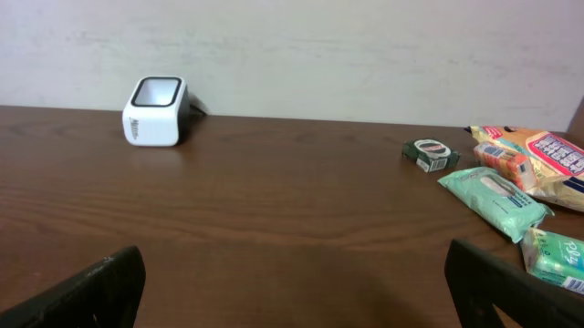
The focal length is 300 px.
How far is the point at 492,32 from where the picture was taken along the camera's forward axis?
532mm

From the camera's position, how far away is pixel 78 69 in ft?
1.918

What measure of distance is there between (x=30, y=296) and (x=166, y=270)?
114 millimetres

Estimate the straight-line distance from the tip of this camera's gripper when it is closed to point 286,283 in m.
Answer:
0.201

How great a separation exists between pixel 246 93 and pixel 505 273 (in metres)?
0.570

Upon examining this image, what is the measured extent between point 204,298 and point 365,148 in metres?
0.351

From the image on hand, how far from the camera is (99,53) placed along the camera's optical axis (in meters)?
0.567

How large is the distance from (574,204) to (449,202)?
0.146 m

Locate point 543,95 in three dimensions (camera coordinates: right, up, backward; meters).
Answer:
(0.506, 0.135, -0.584)

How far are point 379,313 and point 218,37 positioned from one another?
0.511 m

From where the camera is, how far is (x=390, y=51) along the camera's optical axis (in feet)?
1.807

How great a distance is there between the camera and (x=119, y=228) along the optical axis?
335mm

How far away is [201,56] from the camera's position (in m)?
0.564

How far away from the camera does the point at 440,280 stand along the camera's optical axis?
0.286 meters

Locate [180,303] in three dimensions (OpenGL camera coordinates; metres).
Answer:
(-0.096, -0.124, -0.258)

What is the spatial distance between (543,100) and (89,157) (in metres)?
0.844

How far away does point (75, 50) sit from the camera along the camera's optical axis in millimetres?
566

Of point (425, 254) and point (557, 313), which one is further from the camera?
point (425, 254)

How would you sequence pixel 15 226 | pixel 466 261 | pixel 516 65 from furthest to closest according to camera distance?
pixel 516 65
pixel 15 226
pixel 466 261

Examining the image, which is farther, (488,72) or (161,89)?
(488,72)

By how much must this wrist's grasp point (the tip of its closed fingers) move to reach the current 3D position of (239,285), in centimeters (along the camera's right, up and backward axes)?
(-4.6, -8.0, -18.1)

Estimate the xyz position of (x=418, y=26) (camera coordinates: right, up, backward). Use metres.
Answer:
(0.232, 0.245, -0.529)

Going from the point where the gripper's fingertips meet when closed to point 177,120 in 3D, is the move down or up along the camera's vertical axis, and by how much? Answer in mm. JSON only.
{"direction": "up", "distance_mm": 104}

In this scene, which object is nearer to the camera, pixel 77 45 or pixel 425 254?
pixel 425 254

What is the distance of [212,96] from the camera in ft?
1.980

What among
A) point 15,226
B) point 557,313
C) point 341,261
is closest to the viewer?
point 557,313

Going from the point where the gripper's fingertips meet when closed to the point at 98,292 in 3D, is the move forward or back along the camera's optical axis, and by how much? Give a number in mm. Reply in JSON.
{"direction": "back", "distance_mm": 23}
